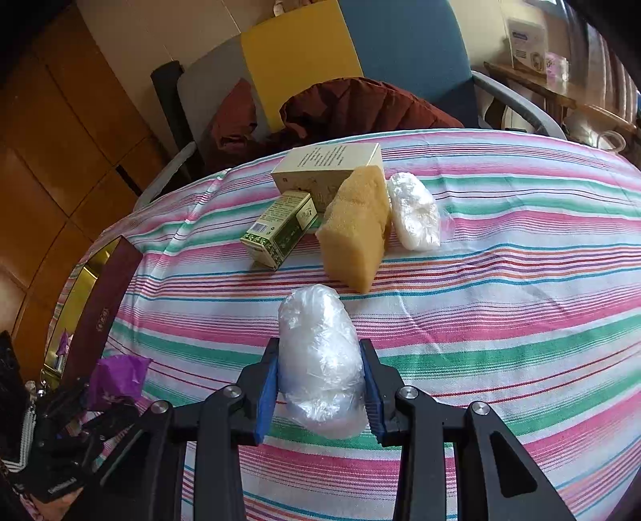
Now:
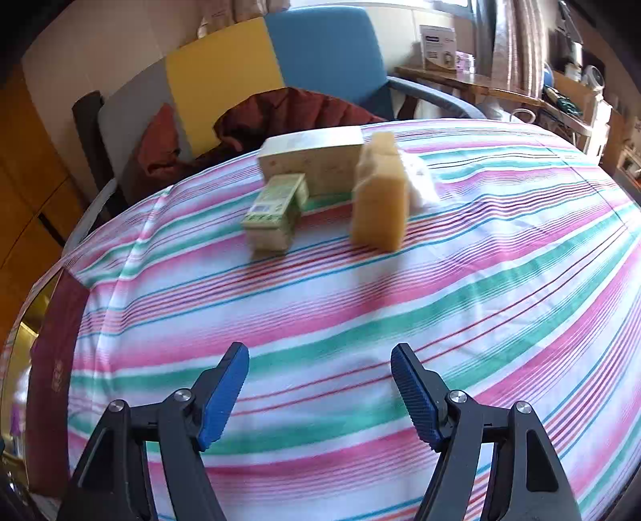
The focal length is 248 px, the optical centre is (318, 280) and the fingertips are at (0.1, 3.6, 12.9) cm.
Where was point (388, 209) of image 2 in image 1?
[349, 255]
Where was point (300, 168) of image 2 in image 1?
[307, 187]
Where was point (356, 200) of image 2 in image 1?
[321, 240]
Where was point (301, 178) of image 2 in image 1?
[305, 198]
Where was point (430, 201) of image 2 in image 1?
[427, 244]
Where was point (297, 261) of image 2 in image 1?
[281, 280]
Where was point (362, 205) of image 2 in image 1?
[325, 247]
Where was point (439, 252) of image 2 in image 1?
[407, 307]
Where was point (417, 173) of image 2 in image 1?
[418, 210]
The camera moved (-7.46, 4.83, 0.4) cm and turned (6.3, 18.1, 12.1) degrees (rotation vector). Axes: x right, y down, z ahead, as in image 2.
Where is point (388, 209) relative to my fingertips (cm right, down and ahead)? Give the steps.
In image 1: (349, 255)
Lens distortion: small
With the camera's turn undone = (349, 255) rotated by (-6.3, -18.1, -12.1) degrees = (267, 285)
Parallax in x = 267 - 388 = -121 px
Pixels from centre = 267 - 318 = -51 px
Depth = (focal length · move right - pixels from centre · move ahead) / parallax = (248 · (-7.46) - (-51) · 0.4) / (-121) = (-1850.08 - (-20.4)) / (-121) = -1829.68 / (-121) = 15.1 cm
Right of the camera ≈ 4.5 cm
Down from the camera ≈ -4.6 cm
From the fingertips = (right, down, depth) - fingertips = (4.5, -4.6, 15.1) - (0.1, 3.6, 12.9) = (4.4, -8.2, 2.2) cm
Between the fingers? no
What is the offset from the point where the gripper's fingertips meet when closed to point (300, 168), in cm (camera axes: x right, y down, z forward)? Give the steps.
In image 1: (307, 187)
Lens distortion: small
With the camera's turn undone = (307, 187) rotated by (-6.3, -18.1, -12.1) degrees = (209, 224)
Parallax in x = 209 - 300 = -91 px
Pixels from centre = 209 - 318 = -109 px
Depth = (focal length · move right - pixels from centre · move ahead) / parallax = (248 · (-7.46) - (-109) · 0.4) / (-91) = (-1850.08 - (-43.6)) / (-91) = -1806.48 / (-91) = 19.9 cm
Right of the camera ≈ -1.5 cm
Down from the camera ≈ -9.7 cm
From the fingertips = (right, down, depth) - fingertips = (-1.5, -9.7, 19.9) - (0.1, 3.6, 12.9) = (-1.6, -13.3, 7.0) cm
Between the fingers? no
